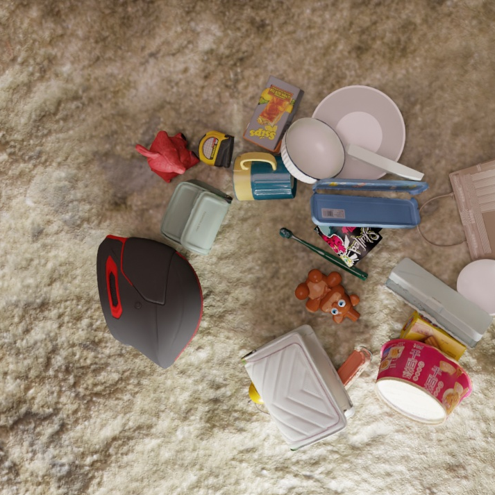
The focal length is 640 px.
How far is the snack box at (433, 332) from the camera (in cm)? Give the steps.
Edge pixels: (406, 322), (459, 359)
True size ~ 11.9 cm
Apparent size = sqrt((459 - 406)**2 + (359 - 322)**2) = 65 px
Depth = focal length * true size / apparent size = 640 * 11.9 / 65 = 117.2 cm
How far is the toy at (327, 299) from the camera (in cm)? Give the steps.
Edge pixels: (295, 296), (358, 296)
True size ~ 11.9 cm
Apparent size = 358 - 295 = 63 px
Depth = focal length * true size / apparent size = 640 * 11.9 / 63 = 120.9 cm
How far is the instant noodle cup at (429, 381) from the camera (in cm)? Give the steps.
Edge pixels: (375, 381), (471, 381)
True size ~ 17.0 cm
Apparent size = 471 - 375 = 96 px
Depth = focal length * true size / apparent size = 640 * 17.0 / 96 = 113.3 cm
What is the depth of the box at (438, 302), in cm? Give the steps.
Edge pixels: (392, 269), (483, 334)
True size ~ 20.2 cm
Apparent size = sqrt((483 - 392)**2 + (334 - 269)**2) = 112 px
Depth = focal length * true size / apparent size = 640 * 20.2 / 112 = 115.4 cm
